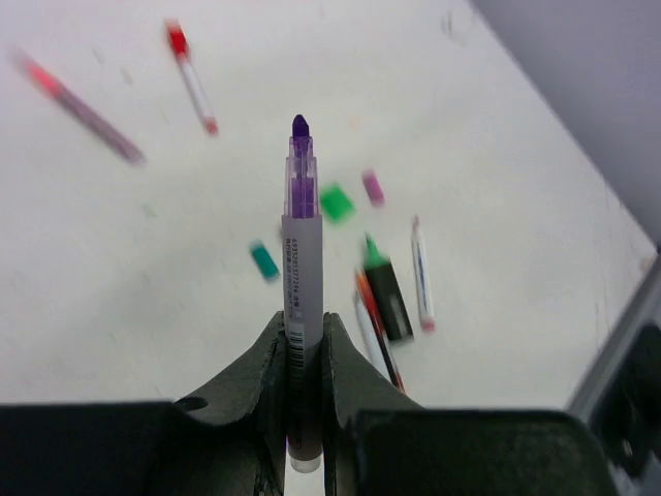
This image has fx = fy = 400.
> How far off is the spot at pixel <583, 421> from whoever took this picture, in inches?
Roughly 16.3 inches.
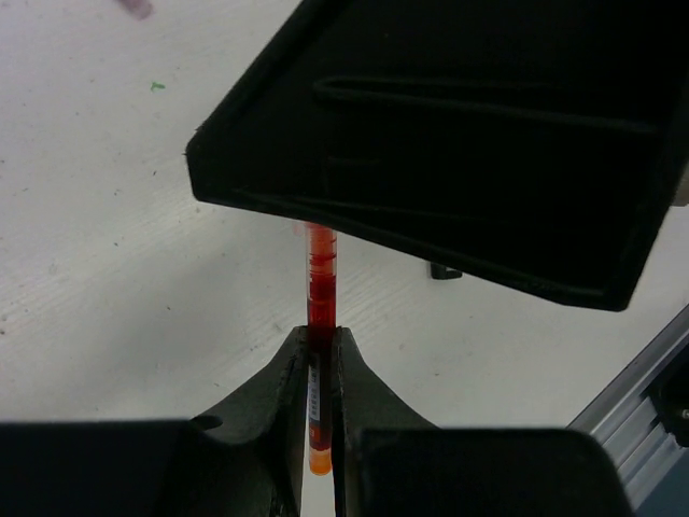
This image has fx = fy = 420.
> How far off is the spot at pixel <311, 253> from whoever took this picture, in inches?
Roughly 5.1 inches.
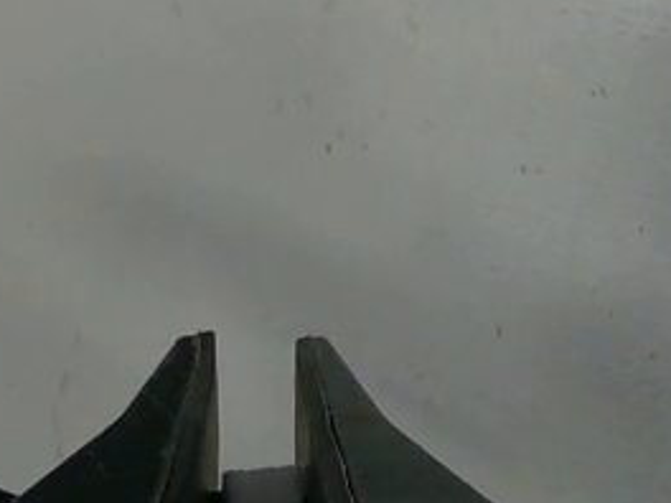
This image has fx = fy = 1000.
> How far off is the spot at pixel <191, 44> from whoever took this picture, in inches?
Roughly 14.2 inches.
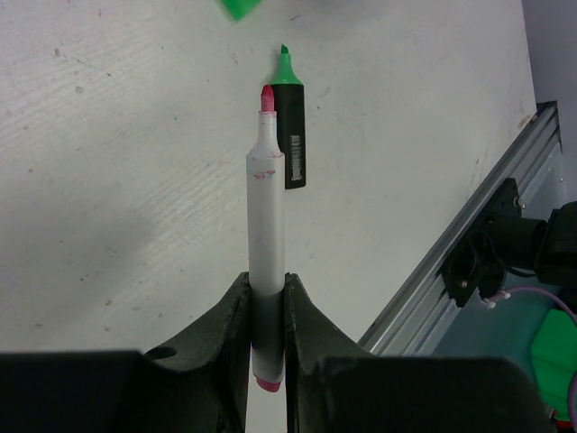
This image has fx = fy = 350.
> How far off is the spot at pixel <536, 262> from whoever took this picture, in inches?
Roughly 15.0 inches.
